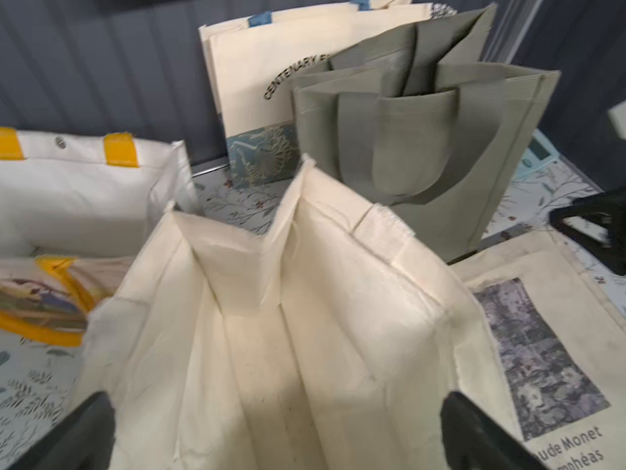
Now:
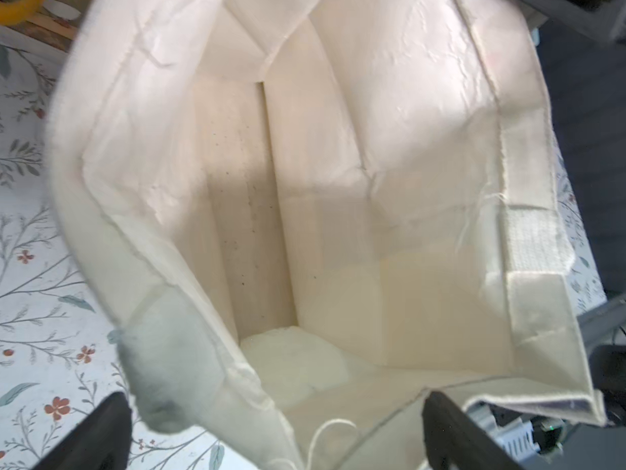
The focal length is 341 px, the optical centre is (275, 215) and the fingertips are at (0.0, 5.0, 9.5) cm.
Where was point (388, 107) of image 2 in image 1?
[364, 329]
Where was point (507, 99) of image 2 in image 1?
[453, 310]
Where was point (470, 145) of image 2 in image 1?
[438, 357]
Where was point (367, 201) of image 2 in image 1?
[385, 412]
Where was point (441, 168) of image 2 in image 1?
[423, 384]
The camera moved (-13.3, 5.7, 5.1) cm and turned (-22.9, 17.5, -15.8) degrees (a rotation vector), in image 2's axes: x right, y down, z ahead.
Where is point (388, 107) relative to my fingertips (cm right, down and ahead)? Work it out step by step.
In image 1: (364, 329)
Lens distortion: small
Without the rotation = (364, 329) rotated by (22.9, -17.5, 15.8) degrees = (242, 193)
Disparity in x = 242 - 388 = -146 px
Pixels from centre = 242 - 275 = -33 px
Depth = (focal length · move right - pixels from centre · move ahead) / disparity = (341 · (-13.3) - (-33) · 5.1) / (-146) = (-4535.3 - (-168.3)) / (-146) = -4367 / (-146) = 29.9 cm
Right of the camera ≈ 9.9 cm
Down from the camera ≈ -8.9 cm
Offset = (right, down, depth) - fingertips = (9.9, -8.9, 29.9) - (0.0, 5.0, 9.5) = (9.9, -13.9, 20.4) cm
Between the fingers? no
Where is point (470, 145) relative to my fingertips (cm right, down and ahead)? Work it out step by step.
In image 1: (438, 357)
Lens distortion: small
Without the rotation = (438, 357) rotated by (22.9, -17.5, 15.8) degrees = (295, 228)
Disparity in x = 295 - 470 = -175 px
Pixels from centre = 295 - 275 = 20 px
Depth = (focal length · move right - pixels from centre · move ahead) / disparity = (341 · (-13.3) - 20 · 5.1) / (-175) = (-4535.3 - 102) / (-175) = -4637.3 / (-175) = 26.5 cm
Right of the camera ≈ 15.2 cm
Down from the camera ≈ -5.1 cm
Offset = (right, down, depth) - fingertips = (15.2, -5.1, 26.5) - (0.0, 5.0, 9.5) = (15.2, -10.1, 17.0) cm
Between the fingers? no
